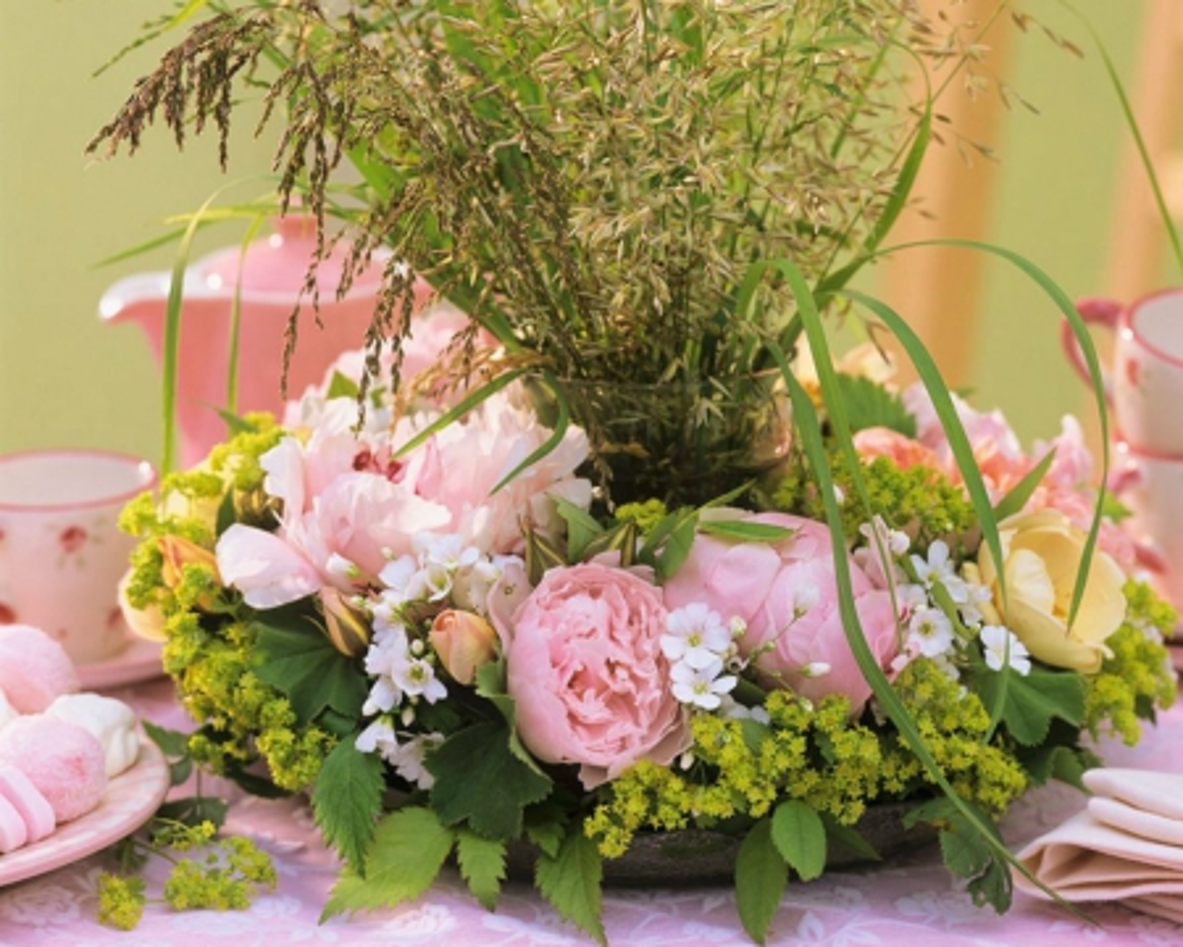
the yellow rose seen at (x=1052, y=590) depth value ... 113 centimeters
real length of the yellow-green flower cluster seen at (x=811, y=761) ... 16 centimeters
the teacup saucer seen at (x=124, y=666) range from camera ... 128 centimeters
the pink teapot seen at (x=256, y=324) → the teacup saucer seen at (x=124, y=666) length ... 21 centimeters
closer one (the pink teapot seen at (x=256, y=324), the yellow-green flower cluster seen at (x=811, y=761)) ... The yellow-green flower cluster
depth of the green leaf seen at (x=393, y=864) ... 104 centimeters
